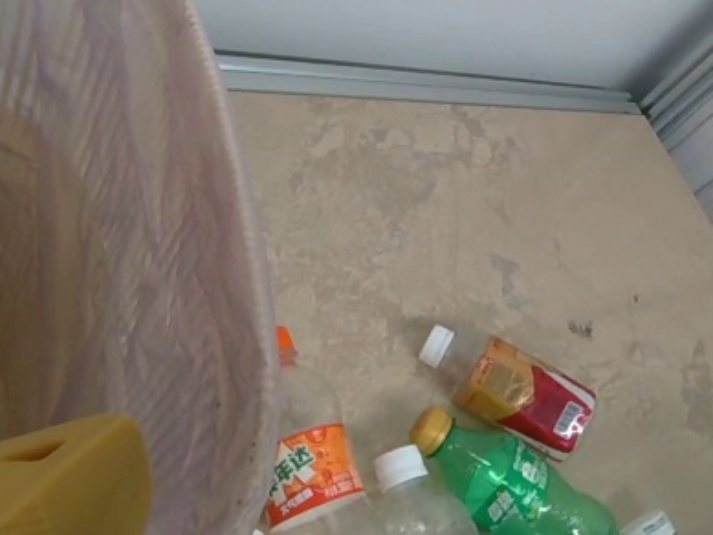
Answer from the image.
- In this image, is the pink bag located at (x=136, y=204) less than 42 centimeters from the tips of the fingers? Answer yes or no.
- yes
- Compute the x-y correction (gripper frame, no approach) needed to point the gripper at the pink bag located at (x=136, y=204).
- 9.9 centimeters to the left; 3.6 centimeters down
